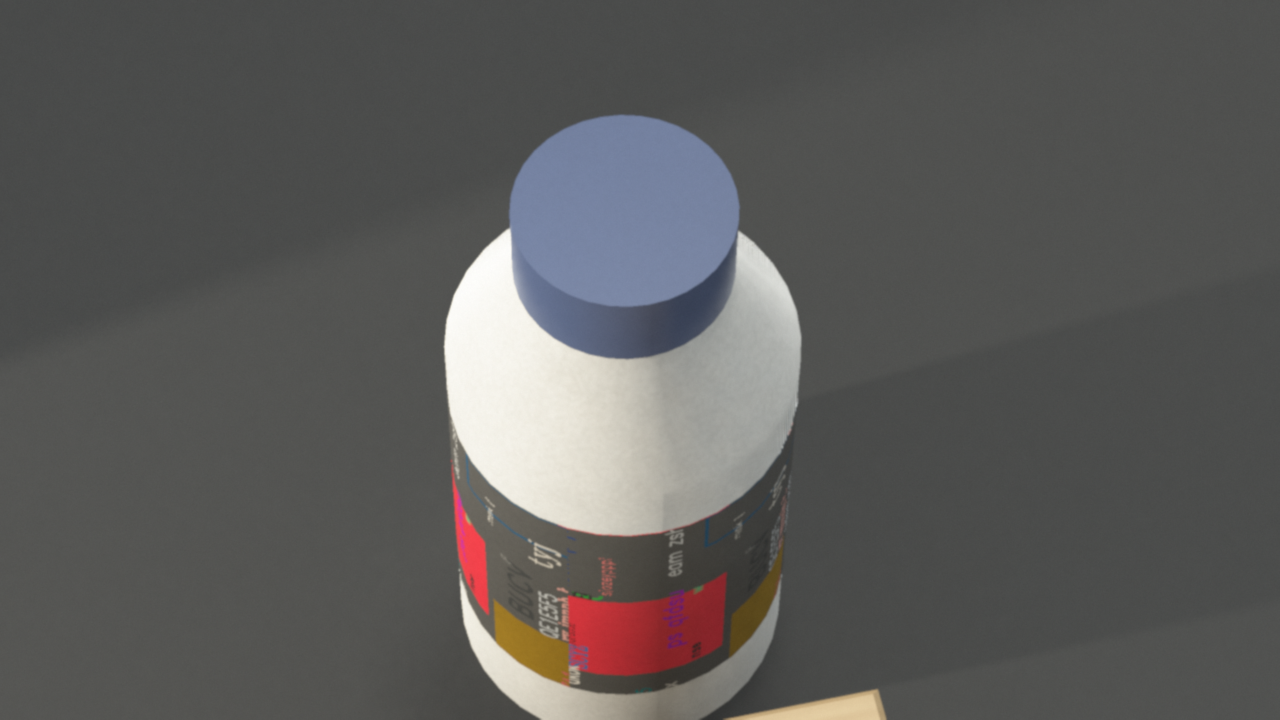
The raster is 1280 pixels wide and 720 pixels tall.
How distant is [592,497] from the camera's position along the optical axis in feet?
1.655

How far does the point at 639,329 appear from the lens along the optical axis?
0.485m

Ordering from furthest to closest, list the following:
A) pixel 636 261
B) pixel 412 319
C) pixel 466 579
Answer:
pixel 412 319
pixel 466 579
pixel 636 261

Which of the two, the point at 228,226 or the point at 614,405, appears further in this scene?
the point at 228,226

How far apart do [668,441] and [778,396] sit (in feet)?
0.061

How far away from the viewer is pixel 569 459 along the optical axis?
0.502 metres

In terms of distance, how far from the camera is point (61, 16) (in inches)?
25.07

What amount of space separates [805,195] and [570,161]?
0.132 meters

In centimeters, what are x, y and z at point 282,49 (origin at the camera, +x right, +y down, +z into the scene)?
(-6.1, -5.3, 63.4)

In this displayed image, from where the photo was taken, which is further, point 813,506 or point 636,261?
point 813,506

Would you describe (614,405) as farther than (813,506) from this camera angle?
No

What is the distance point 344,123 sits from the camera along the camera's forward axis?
0.626 meters

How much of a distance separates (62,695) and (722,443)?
12.6 centimetres

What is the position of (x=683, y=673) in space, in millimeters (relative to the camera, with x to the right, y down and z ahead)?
(6, 46, 552)

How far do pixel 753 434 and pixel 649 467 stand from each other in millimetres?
16

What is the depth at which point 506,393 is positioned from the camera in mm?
503

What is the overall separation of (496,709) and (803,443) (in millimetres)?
67

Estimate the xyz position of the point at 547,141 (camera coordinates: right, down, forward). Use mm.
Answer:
(-12, -29, 494)

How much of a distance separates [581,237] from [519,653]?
0.091m

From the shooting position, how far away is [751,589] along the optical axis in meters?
0.545

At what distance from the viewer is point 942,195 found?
0.619m

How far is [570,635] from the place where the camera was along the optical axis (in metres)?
0.540

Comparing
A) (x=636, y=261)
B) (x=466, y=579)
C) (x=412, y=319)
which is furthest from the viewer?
(x=412, y=319)
